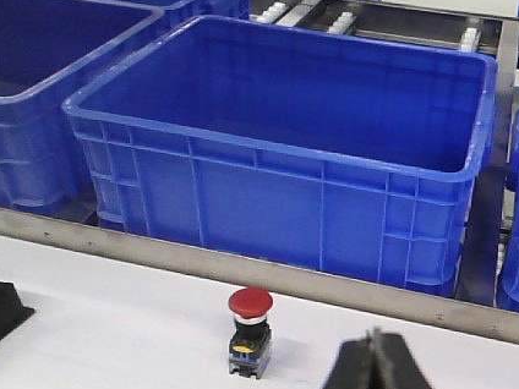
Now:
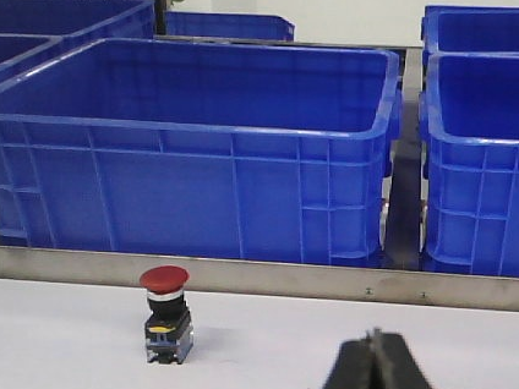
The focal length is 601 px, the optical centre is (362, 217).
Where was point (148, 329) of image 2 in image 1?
[232, 347]
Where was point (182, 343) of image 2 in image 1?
[262, 360]
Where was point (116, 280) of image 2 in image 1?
[203, 273]
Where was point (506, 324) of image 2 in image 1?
out of view
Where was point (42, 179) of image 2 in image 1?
[142, 175]
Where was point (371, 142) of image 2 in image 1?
[461, 184]
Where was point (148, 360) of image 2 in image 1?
[230, 371]
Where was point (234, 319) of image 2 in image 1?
[309, 333]
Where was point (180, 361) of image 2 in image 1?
[258, 376]
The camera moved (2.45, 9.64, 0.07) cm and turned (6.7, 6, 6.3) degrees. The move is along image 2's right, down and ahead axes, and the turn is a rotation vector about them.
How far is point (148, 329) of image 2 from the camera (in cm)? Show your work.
Same point in image 1: (232, 347)
Lens distortion: small
Corrected for the turn = (232, 347) rotated by (-6.7, -6, -6.3) degrees = (179, 446)
Parallax in y = 446 − 329 = 117 px
Pixels from centre = 446 − 217 = 229 px
Depth = (focal length × move down − pixels from centre × move ahead) / parallax = (601 × 9.64 − 229 × 0.07) / 117 = (5793.64 − 16.03) / 117 = 5777.61 / 117 = 49.4 cm
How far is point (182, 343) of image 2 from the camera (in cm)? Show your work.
Same point in image 1: (262, 360)
Lens distortion: small
Corrected for the turn = (262, 360) rotated by (-6.7, -6, -6.3) degrees = (212, 455)
Parallax in y = 455 − 343 = 112 px
Pixels from centre = 455 − 217 = 238 px
Depth = (focal length × move down − pixels from centre × move ahead) / parallax = (601 × 9.64 − 238 × 0.07) / 112 = (5793.64 − 16.66) / 112 = 5776.98 / 112 = 51.6 cm
